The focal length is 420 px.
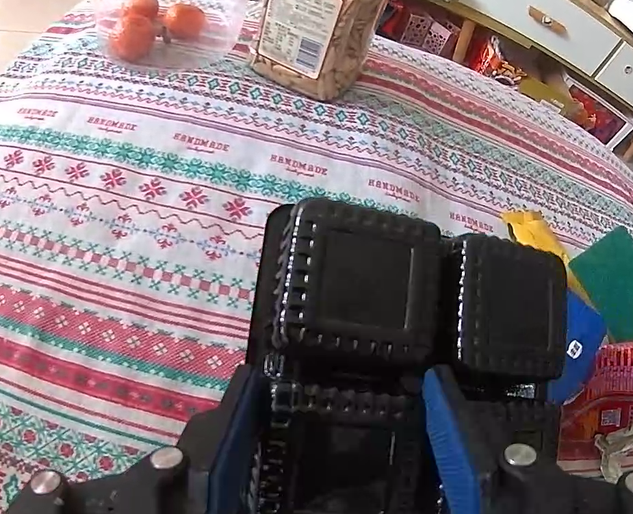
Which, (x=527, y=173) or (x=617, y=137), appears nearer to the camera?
(x=527, y=173)

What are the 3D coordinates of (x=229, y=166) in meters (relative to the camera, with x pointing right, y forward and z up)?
(-0.058, 0.274, 0.060)

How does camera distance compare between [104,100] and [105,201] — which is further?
[104,100]

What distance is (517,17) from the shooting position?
889mm

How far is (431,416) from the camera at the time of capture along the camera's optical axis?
0.098m

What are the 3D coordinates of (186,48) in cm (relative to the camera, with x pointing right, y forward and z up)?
(-11.7, 33.1, 18.5)

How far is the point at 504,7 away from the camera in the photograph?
2.876 feet

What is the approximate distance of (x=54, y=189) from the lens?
9.06 inches

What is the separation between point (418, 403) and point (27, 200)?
0.253 meters

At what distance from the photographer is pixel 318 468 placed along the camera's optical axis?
0.322ft

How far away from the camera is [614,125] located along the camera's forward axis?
1110 mm

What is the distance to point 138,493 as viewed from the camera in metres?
0.061

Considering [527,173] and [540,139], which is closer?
[527,173]

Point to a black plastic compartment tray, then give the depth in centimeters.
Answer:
[367, 300], 11.0 centimeters

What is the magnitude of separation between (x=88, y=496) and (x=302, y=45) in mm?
315

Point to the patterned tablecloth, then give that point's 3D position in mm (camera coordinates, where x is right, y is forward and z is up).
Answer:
(86, 252), at (-132, 216, 4)

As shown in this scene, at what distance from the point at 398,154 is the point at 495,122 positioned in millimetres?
161

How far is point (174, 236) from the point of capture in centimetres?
23.6

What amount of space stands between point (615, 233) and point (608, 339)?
81 mm
